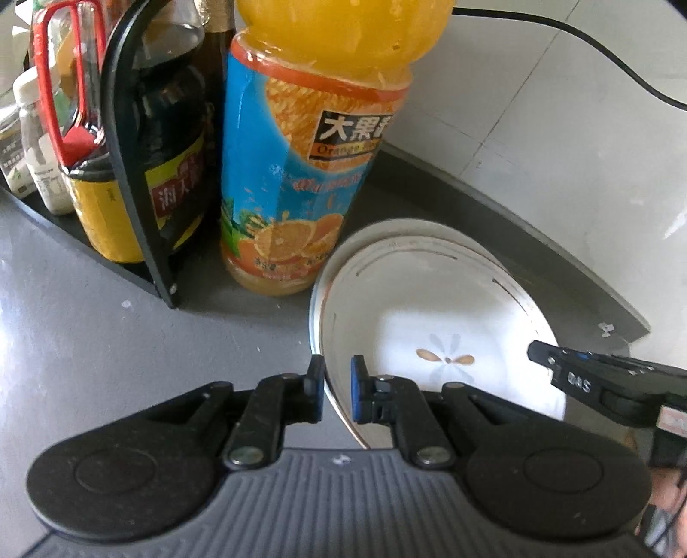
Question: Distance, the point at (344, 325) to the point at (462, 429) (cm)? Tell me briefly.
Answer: ~15.3cm

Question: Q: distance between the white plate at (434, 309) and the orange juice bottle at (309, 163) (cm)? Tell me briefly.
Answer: Roughly 17.0cm in a straight line.

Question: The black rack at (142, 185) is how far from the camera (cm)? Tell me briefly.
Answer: About 12.5cm.

